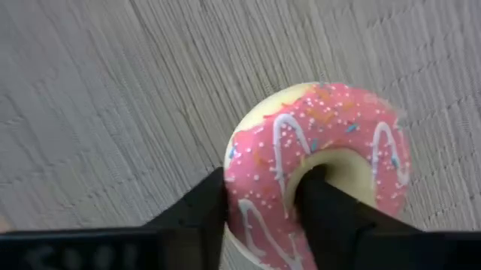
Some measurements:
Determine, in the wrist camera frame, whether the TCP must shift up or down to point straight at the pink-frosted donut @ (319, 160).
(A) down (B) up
B
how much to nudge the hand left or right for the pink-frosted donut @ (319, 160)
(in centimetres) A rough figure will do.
Right 2 cm
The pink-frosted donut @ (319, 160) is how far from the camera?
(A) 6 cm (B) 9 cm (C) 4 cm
B
